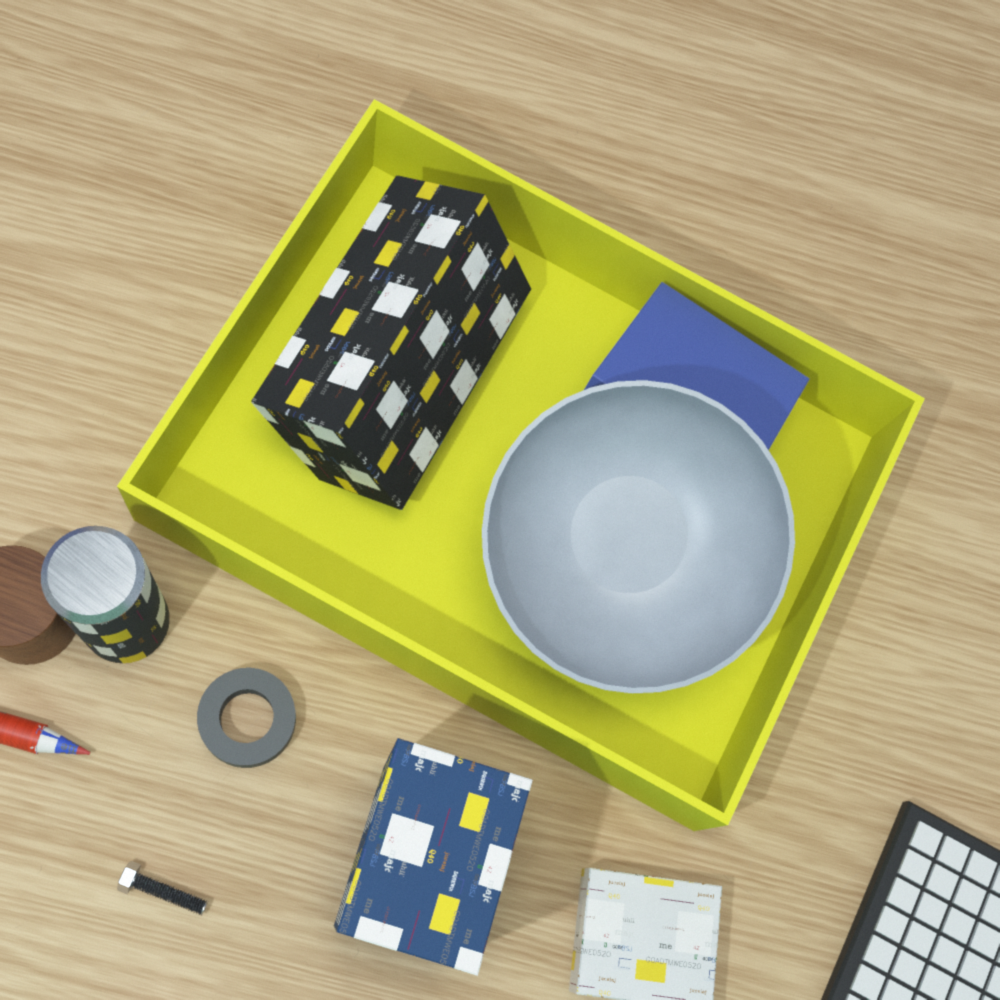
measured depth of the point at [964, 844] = 86 cm.
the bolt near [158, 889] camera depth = 79 cm.
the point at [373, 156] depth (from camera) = 94 cm.
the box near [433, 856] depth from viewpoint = 67 cm.
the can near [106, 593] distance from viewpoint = 72 cm.
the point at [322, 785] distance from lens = 83 cm.
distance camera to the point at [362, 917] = 66 cm.
